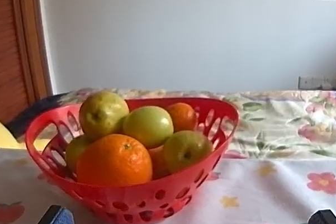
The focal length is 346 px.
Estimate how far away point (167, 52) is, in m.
2.24
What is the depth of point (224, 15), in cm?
207.7
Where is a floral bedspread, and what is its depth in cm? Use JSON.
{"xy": [312, 116], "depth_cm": 125.4}
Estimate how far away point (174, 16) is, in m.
2.13
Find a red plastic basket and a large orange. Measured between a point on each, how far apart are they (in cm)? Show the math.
Red plastic basket: at (139, 205), depth ≈ 31.8 cm
Large orange: at (115, 161), depth ≈ 31.7 cm
Offset in the image plane ≈ 4.8 cm
Depth offset = 31.8 - 31.7 = 0.1 cm
Distance = sqrt(offset in the image plane^2 + depth offset^2) = sqrt(4.8^2 + 0.1^2) = 4.8 cm
